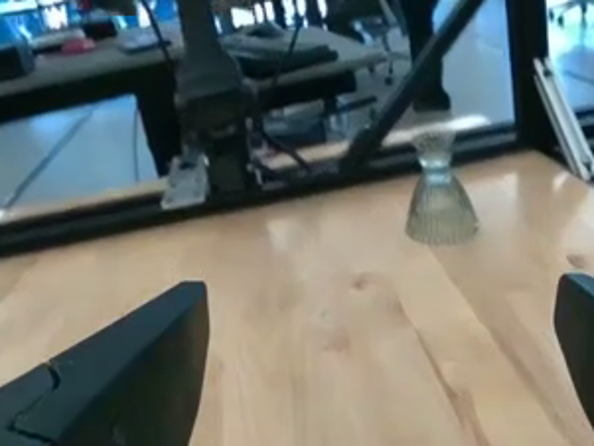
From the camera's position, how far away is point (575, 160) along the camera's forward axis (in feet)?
2.176

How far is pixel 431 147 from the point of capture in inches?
22.98

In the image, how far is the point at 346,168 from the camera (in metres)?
0.742

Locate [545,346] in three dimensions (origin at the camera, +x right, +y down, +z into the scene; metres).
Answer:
(0.164, 0.081, 0.420)

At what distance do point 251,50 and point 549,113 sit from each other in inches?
25.74

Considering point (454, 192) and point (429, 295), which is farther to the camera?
point (454, 192)

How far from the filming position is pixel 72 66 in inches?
42.47

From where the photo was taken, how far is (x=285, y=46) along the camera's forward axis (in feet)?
3.815

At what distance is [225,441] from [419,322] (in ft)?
0.540

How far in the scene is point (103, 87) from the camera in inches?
40.58

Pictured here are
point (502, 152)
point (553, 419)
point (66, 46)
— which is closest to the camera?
point (553, 419)

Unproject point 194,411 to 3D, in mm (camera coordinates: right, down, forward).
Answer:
(-16, 29, 99)

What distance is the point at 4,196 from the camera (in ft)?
12.308

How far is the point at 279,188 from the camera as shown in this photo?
73.8cm

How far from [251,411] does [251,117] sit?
0.394 meters

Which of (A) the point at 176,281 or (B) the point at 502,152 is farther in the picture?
(B) the point at 502,152

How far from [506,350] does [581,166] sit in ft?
1.037

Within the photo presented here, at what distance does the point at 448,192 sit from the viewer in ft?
1.930

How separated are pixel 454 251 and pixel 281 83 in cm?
60.5

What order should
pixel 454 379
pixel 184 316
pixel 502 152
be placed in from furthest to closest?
pixel 502 152
pixel 454 379
pixel 184 316

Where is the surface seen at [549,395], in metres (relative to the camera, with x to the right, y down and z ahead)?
(0.151, 0.103, 0.380)

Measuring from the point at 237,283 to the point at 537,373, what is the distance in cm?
27.5

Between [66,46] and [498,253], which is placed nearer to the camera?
[498,253]
